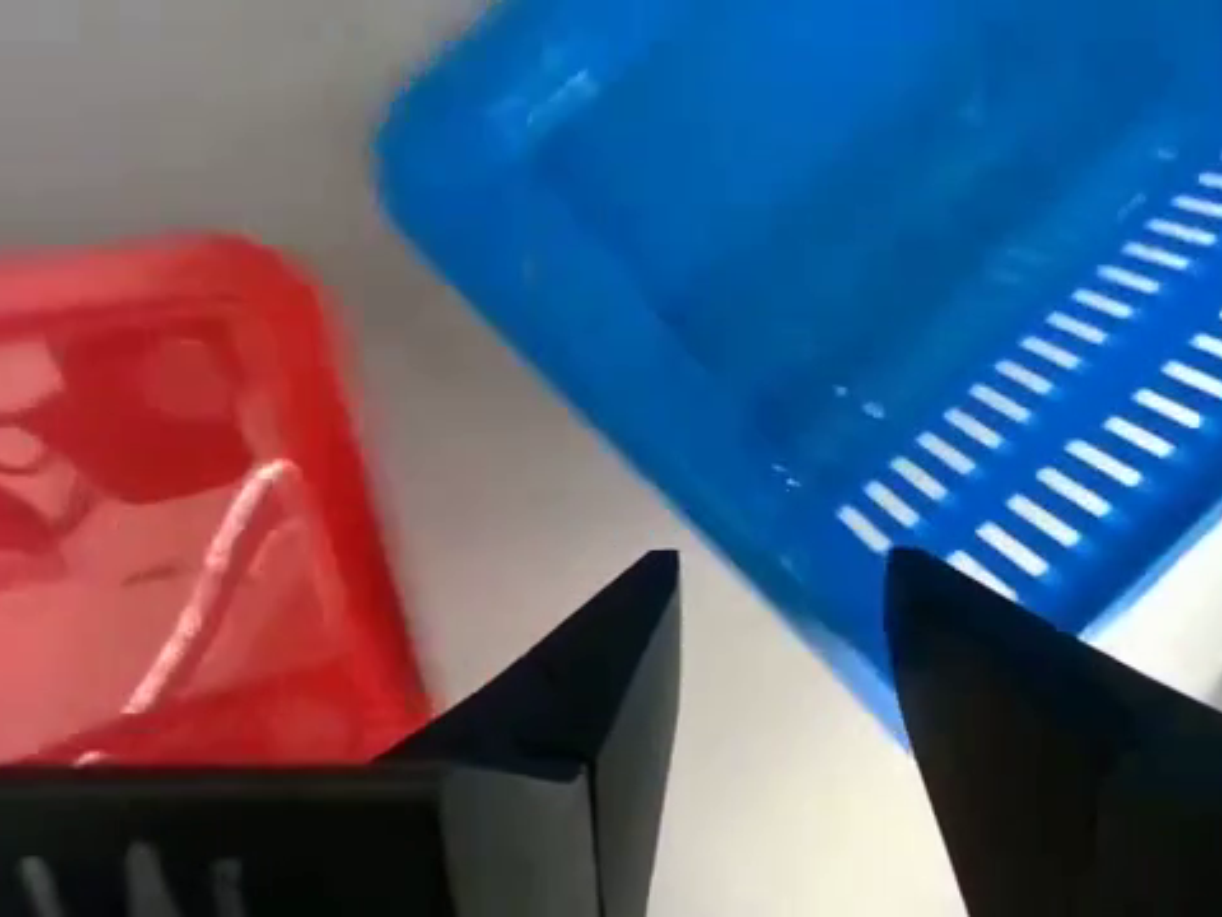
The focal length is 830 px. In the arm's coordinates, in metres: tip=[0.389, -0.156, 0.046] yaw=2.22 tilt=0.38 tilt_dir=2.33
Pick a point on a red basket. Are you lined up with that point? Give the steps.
Red basket: at (161, 620)
Going straight down, the gripper lands at: (778, 568)
Offset right in the picture ≈ -0.089 m
Offset up in the picture ≈ -0.015 m
Picture right, in the arm's axes = (cos(yaw), sin(yaw)) = (cos(2.22), sin(2.22)) = (-0.605, 0.797)
Picture up, in the arm's axes = (-sin(yaw), cos(yaw)) = (-0.797, -0.605)
Move = offset right * picture right + offset up * picture up = -0.089 * (-0.605, 0.797) + (-0.015) * (-0.797, -0.605) = (0.066, -0.062) m
Goal = tip + move = (0.389, -0.156) + (0.066, -0.062) = (0.455, -0.218) m
Length of the move = sqrt(0.066^2 + (-0.062)^2) = 0.091 m
Lined up (within 0.02 m)? 0.091 >= 0.02, so no
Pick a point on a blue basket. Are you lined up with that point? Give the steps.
Blue basket: at (948, 263)
Going straight down, the gripper lands at: (778, 568)
Offset right in the picture ≈ 0.056 m
Offset up in the picture ≈ 0.038 m
Picture right, in the arm's axes = (cos(yaw), sin(yaw)) = (cos(2.22), sin(2.22)) = (-0.605, 0.797)
Picture up, in the arm's axes = (-sin(yaw), cos(yaw)) = (-0.797, -0.605)
Move = offset right * picture right + offset up * picture up = 0.056 * (-0.605, 0.797) + 0.038 * (-0.797, -0.605) = (-0.064, 0.022) m
Goal = tip + move = (0.389, -0.156) + (-0.064, 0.022) = (0.325, -0.134) m
Length of the move = sqrt((-0.064)^2 + 0.022^2) = 0.068 m
Lined up (within 0.02 m)? 0.068 >= 0.02, so no
